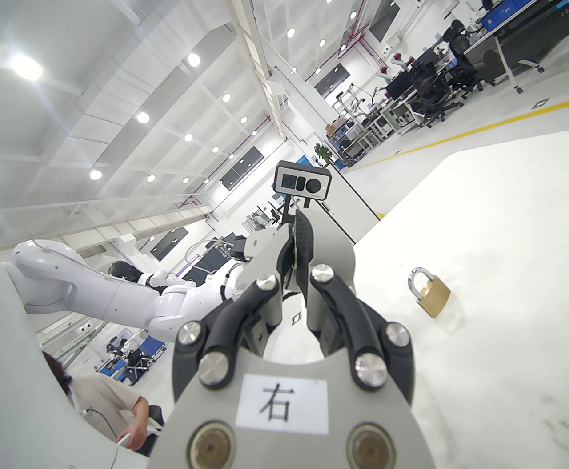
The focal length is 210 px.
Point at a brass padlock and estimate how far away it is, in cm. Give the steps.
Position in the image: (431, 292)
Endpoints: (416, 301), (439, 278)
Size in pixels = √((439 − 416)² + (301 − 278)²) = 33 px
Actual size ≈ 4.1 cm
Distance = focal length × actual size ÷ size in pixels = 210 × 4.1 ÷ 33 = 26.1 cm
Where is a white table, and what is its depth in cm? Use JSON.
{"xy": [498, 213], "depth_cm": 29.8}
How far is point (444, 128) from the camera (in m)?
3.197
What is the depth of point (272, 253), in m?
0.102
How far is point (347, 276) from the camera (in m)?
0.093
